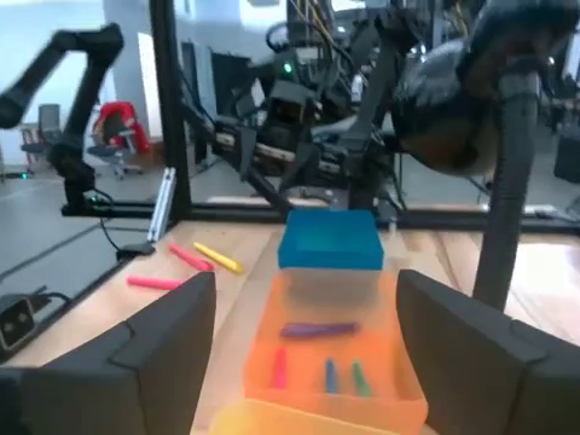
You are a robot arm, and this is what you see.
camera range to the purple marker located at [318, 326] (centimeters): 42.5
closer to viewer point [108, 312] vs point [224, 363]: point [224, 363]
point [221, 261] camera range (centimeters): 59.2
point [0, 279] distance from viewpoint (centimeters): 248.2
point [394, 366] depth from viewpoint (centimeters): 37.2
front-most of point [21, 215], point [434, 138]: point [434, 138]
